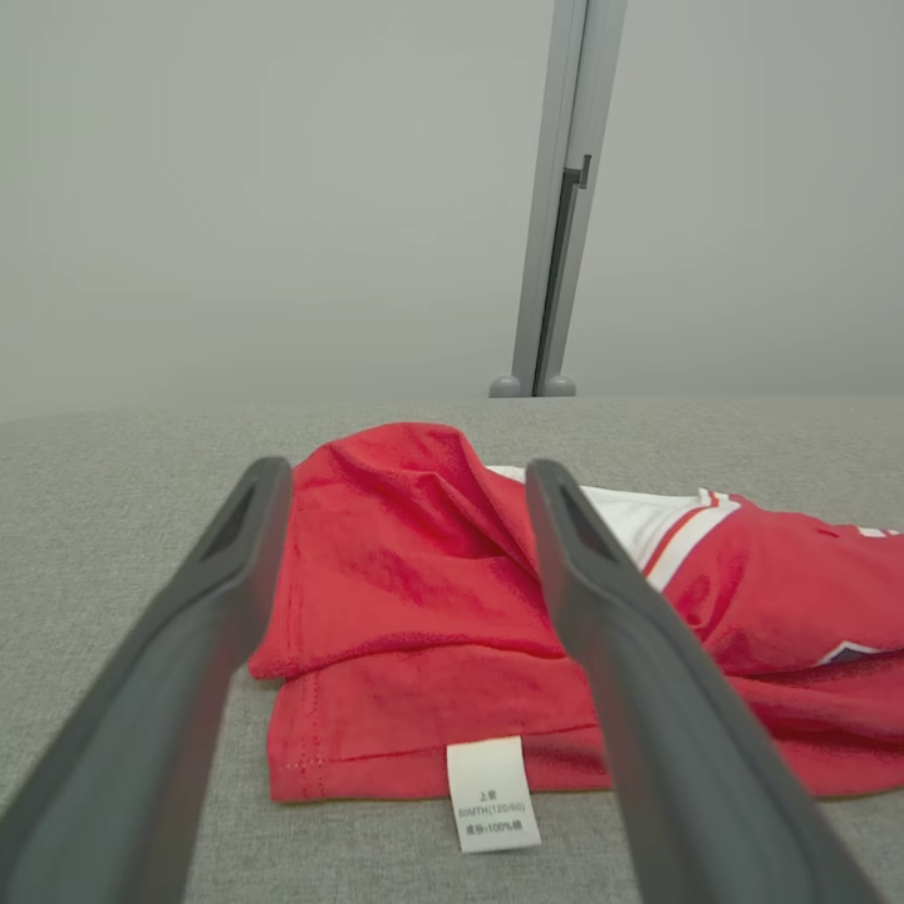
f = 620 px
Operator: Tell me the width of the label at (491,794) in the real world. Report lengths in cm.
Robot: Somewhere near 2.6 cm.
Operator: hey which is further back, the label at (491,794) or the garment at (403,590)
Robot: The garment is more distant.
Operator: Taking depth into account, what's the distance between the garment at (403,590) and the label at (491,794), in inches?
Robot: It's about 3.3 in.
